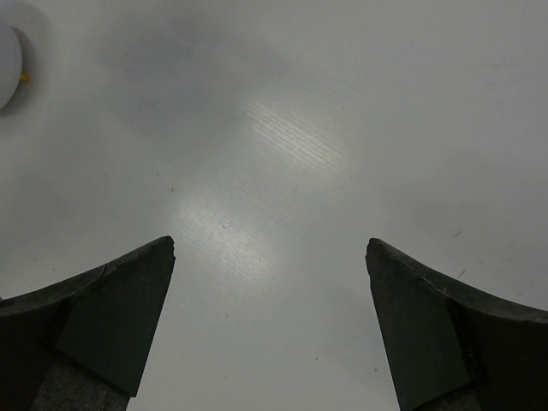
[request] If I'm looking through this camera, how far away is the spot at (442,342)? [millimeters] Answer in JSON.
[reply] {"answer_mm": 79}
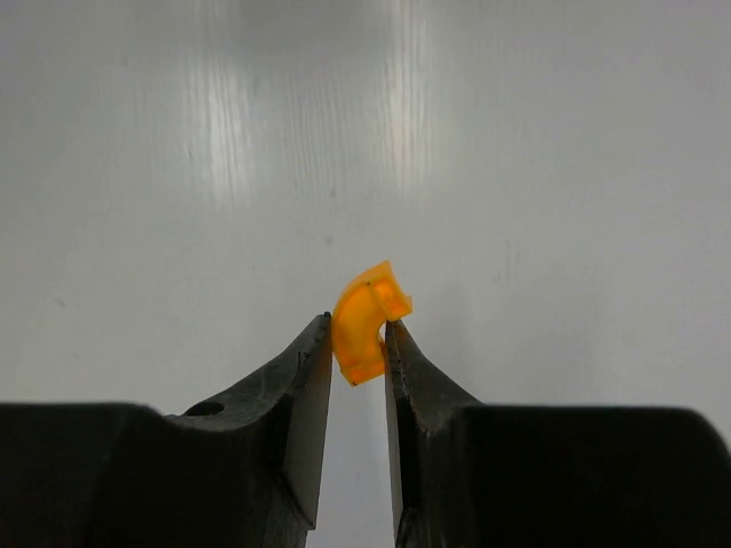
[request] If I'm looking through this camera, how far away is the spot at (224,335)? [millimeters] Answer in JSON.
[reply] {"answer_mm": 274}
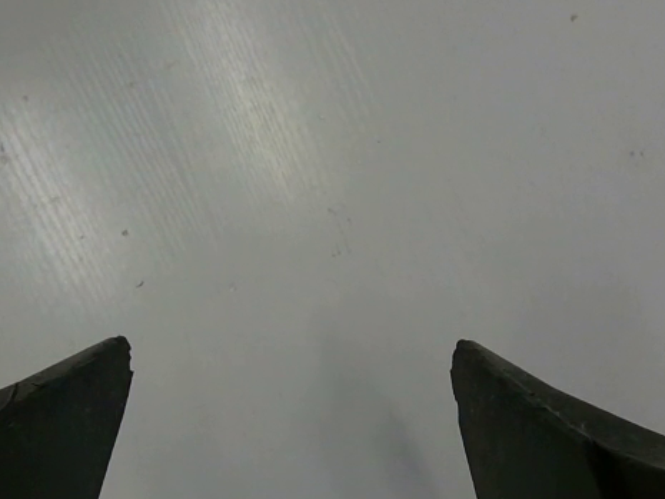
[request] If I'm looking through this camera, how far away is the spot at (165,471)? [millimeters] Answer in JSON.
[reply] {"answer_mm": 289}
